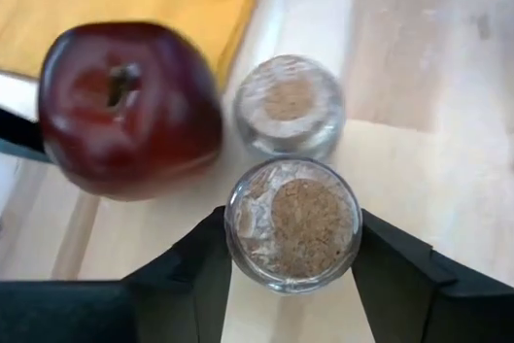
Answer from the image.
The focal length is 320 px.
Judging by the image, how wide do you think the red apple seen at (127, 108) is? Answer in cm. Number only.
=> 6.1
How far would I have to move to get from the red apple seen at (127, 108) to the cork-topped spice jar seen at (294, 223) in a straight line? Answer in cm. Number only.
=> 6.2
Depth of the cork-topped spice jar seen at (294, 223) from the viewer? Answer in cm. Number only.
=> 7.9
